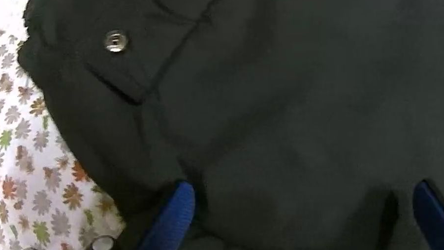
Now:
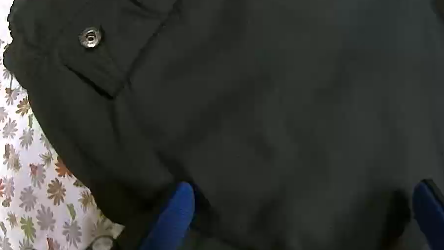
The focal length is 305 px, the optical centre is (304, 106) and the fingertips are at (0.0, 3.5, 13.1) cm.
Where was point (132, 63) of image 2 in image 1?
[160, 70]
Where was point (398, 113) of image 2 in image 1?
[423, 128]
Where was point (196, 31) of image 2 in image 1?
[224, 39]
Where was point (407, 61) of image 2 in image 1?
[431, 77]
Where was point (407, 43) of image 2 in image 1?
[431, 58]
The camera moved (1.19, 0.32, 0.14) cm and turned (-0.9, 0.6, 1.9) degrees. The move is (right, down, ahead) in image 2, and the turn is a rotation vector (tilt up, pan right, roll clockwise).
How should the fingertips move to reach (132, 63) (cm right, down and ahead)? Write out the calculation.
Match in image 1: (160, 70)
Lens distortion: too large to triangulate
Estimated depth ≈ 12.3 cm
Right of the camera ≈ -7.9 cm
Down from the camera ≈ -2.0 cm
From the fingertips = (right, down, depth) - fingertips = (-7.9, -2.0, 12.3) - (0.0, 3.5, 13.1) = (-7.9, -5.5, -0.8) cm
Between the fingers? no
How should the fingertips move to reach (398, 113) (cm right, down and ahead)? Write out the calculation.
Match in image 1: (423, 128)
Lens distortion: too large to triangulate
Estimated depth ≈ 14.3 cm
Right of the camera ≈ 4.6 cm
Down from the camera ≈ 0.3 cm
From the fingertips = (right, down, depth) - fingertips = (4.6, 0.3, 14.3) - (0.0, 3.5, 13.1) = (4.6, -3.2, 1.2) cm
Between the fingers? no
